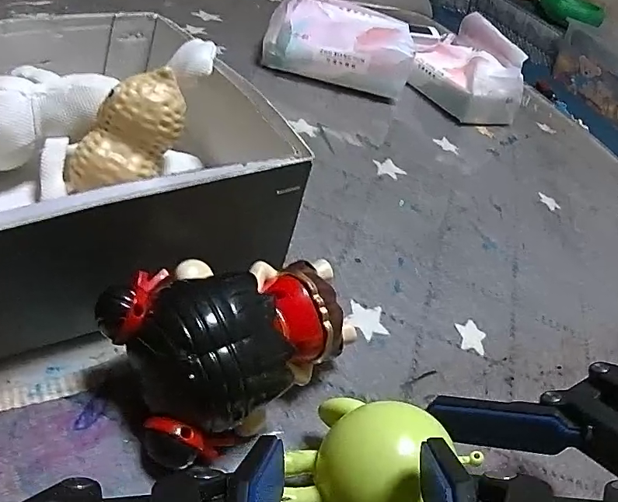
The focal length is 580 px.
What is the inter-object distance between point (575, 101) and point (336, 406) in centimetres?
189.5

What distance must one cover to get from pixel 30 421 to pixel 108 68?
9.43 inches

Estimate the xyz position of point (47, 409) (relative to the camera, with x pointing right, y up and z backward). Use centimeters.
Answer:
(-10.1, -5.8, -19.8)

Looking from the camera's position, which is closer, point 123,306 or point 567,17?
point 123,306

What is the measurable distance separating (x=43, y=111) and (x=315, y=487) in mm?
221

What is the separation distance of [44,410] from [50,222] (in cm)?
7.4

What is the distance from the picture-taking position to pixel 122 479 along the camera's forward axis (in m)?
0.19

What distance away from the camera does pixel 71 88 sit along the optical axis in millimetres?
270

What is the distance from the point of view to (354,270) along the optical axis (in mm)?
310

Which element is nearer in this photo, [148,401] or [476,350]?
[148,401]

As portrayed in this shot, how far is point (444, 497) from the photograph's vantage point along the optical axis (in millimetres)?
108

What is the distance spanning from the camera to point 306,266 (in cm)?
23.1

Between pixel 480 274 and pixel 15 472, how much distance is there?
10.68 inches

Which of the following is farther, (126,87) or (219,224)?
(126,87)

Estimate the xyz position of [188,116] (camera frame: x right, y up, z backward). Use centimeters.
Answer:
(-7.0, 7.9, -32.5)

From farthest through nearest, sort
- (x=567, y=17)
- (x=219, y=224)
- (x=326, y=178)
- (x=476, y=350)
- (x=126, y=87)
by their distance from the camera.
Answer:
(x=567, y=17) > (x=326, y=178) > (x=476, y=350) > (x=126, y=87) > (x=219, y=224)

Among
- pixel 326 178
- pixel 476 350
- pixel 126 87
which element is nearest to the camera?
pixel 126 87

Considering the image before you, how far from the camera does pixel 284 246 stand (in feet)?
0.88

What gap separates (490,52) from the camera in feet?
1.75

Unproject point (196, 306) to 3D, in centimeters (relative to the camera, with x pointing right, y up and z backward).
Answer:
(-3.8, -1.8, -19.1)

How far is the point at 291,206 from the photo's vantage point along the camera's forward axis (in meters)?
0.25

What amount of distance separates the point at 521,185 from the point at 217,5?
37.7 cm

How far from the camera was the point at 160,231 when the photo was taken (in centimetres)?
21.4
